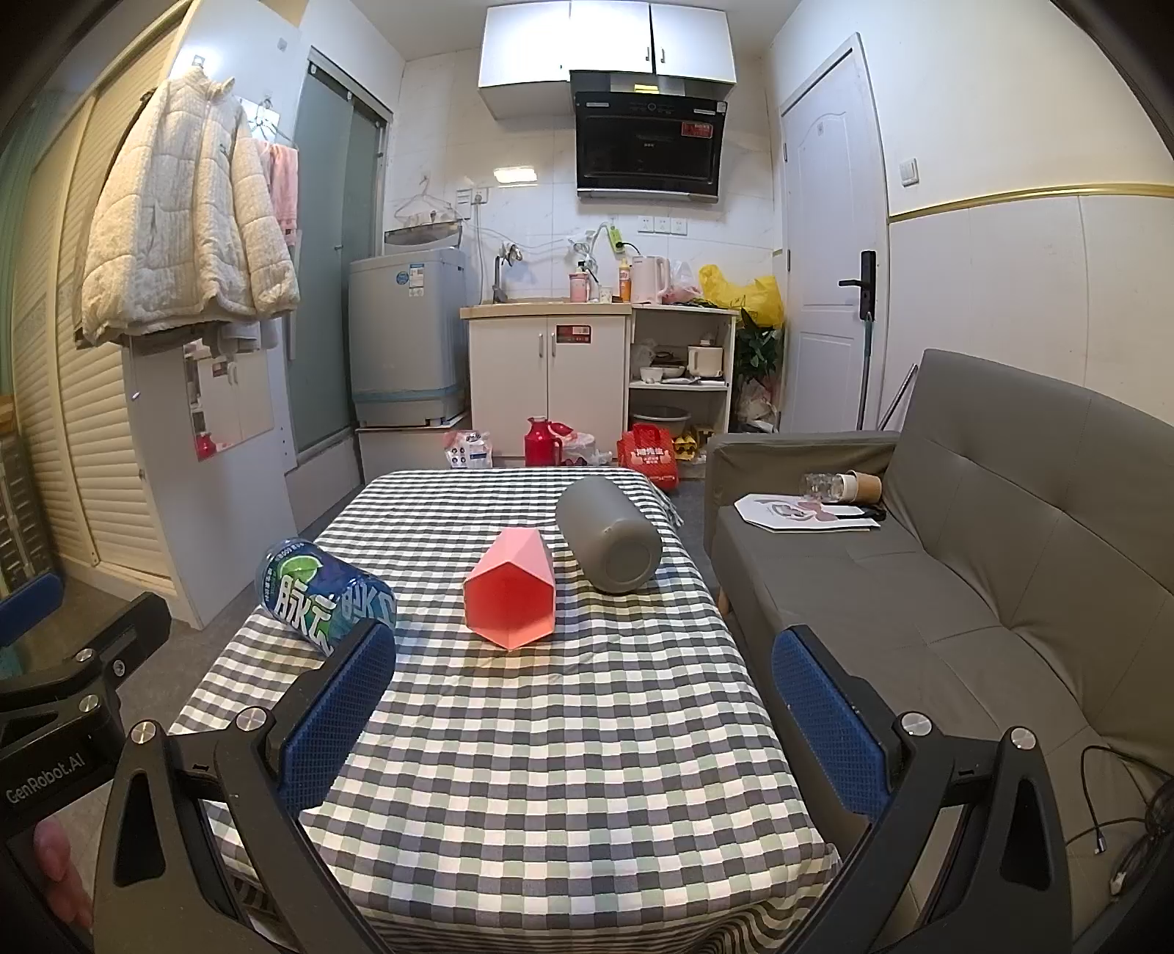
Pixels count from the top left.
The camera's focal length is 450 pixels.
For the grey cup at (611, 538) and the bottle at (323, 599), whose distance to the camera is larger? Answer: The more distant is the grey cup.
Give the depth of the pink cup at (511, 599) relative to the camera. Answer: I'd say 29.6 centimetres.
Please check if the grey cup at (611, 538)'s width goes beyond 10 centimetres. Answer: no
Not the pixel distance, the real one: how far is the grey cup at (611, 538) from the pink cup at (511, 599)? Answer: Just about 9.4 centimetres.
